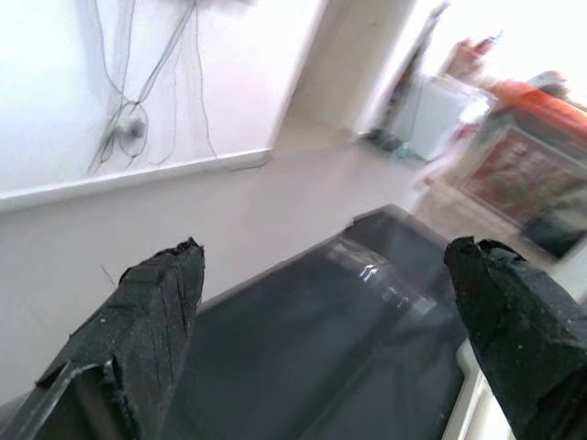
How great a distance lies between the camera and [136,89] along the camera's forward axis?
4.418 feet

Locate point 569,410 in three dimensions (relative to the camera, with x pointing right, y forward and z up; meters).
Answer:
(0.046, 0.062, -0.032)

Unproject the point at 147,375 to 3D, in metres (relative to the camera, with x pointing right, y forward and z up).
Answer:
(-0.027, 0.069, -0.029)

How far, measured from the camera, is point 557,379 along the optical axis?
6.2 centimetres

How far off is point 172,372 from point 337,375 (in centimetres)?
32.5

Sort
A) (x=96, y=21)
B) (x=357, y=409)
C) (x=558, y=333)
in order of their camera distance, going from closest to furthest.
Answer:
(x=558, y=333)
(x=357, y=409)
(x=96, y=21)

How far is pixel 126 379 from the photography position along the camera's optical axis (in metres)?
0.06

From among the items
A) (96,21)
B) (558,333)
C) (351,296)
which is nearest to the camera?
(558,333)

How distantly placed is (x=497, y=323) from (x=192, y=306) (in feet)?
0.23

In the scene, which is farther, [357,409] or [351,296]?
[351,296]

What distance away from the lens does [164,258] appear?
0.09m

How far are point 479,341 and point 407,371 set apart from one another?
0.37 metres

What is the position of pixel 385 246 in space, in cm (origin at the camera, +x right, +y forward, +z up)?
(15.9, 64.5, -5.0)

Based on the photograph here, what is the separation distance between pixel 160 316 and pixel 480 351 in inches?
2.81

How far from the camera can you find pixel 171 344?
0.265ft

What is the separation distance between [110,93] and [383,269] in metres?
1.16

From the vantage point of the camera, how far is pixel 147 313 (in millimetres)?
69

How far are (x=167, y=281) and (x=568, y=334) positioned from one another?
0.245 ft

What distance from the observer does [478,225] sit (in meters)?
0.95

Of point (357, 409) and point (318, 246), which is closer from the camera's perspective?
point (357, 409)

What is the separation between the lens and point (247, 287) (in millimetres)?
430

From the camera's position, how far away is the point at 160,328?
7.5 cm
